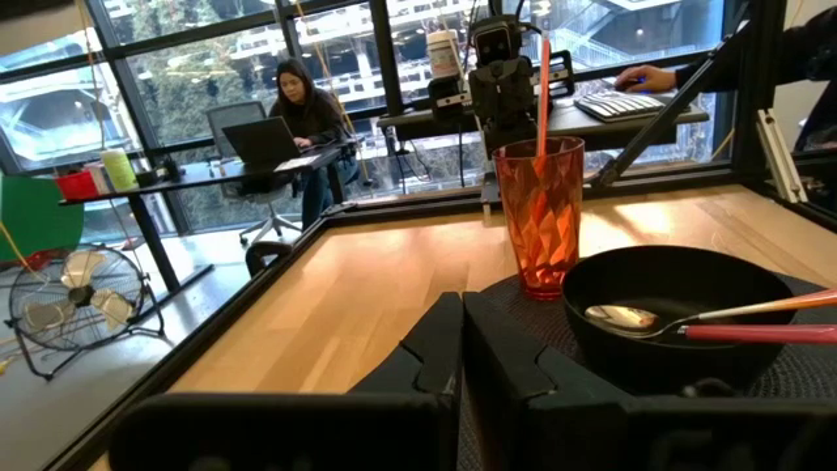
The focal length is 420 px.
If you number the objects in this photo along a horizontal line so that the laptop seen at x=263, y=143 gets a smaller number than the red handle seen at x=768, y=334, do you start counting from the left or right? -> left
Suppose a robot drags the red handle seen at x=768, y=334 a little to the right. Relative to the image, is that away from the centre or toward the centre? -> away from the centre
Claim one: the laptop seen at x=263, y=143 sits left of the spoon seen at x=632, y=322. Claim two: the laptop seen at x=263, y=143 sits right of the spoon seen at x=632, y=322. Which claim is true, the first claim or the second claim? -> the first claim
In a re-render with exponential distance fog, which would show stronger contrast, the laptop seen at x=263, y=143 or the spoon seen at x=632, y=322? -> the spoon
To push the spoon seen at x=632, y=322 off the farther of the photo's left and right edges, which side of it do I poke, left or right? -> right
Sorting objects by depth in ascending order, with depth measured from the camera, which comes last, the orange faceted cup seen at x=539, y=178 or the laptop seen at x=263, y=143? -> the laptop
